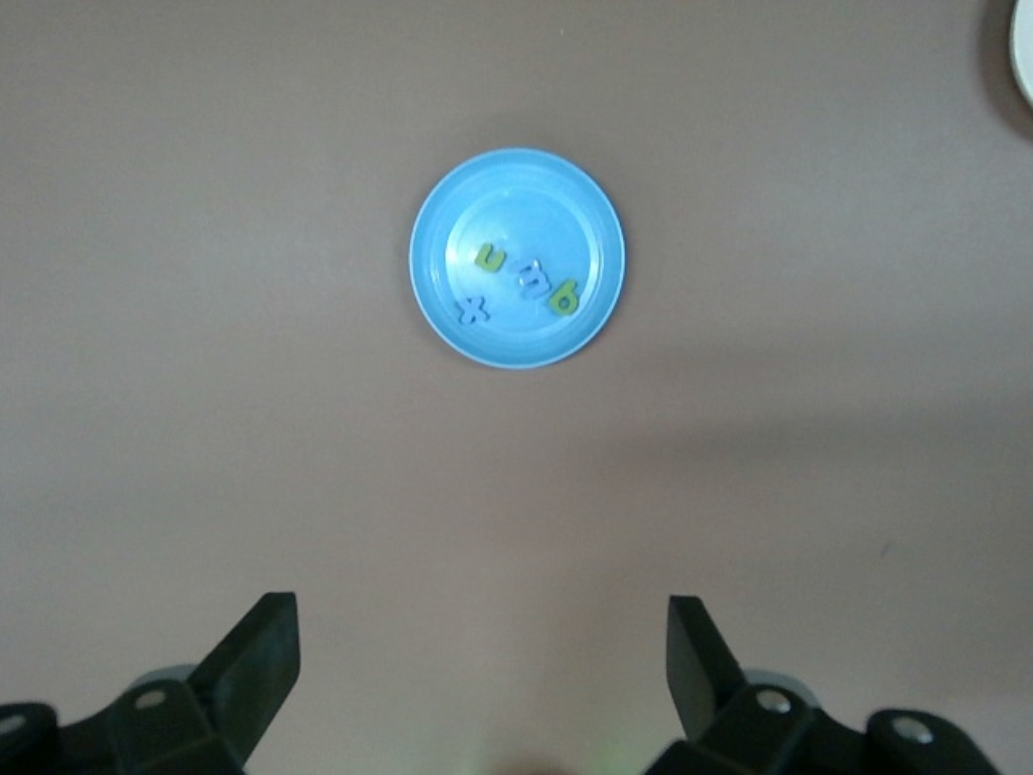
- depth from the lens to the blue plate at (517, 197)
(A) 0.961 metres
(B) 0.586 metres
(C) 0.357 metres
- B
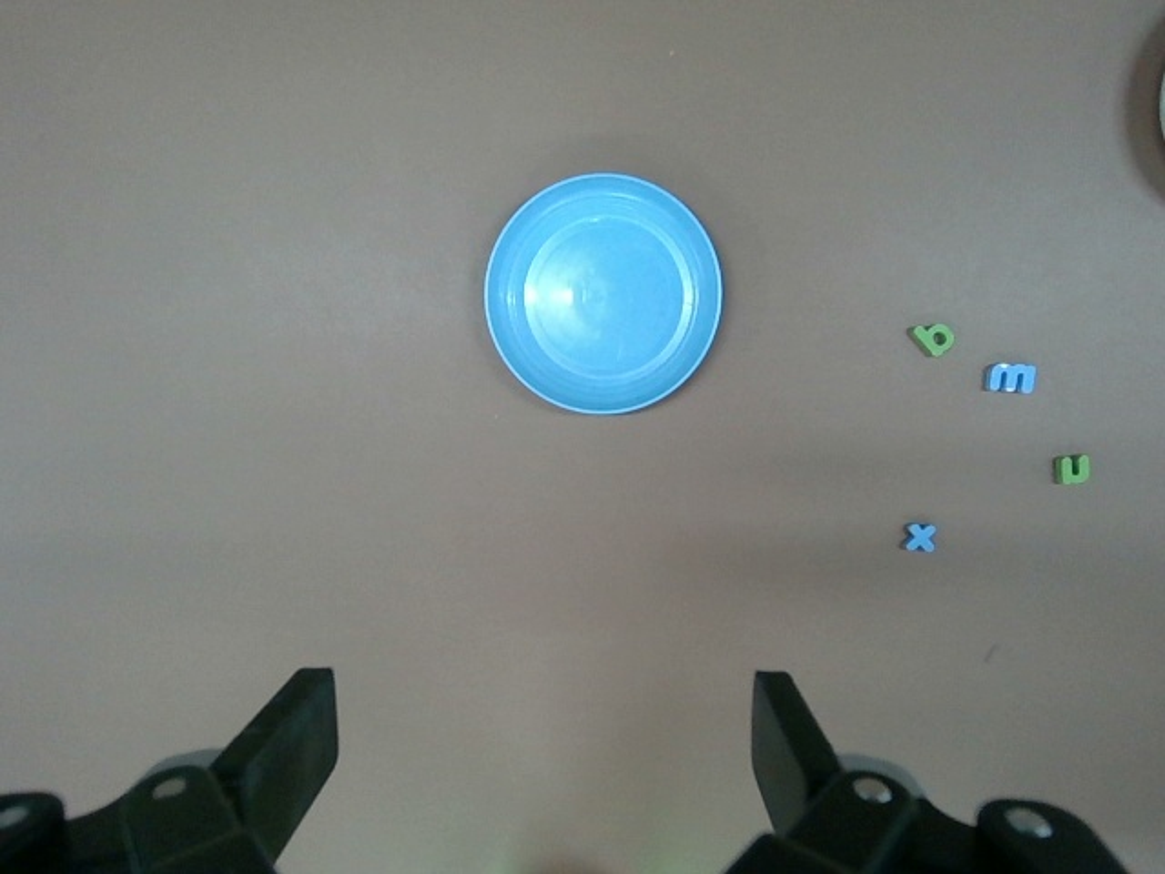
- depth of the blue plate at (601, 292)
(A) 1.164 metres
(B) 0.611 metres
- B
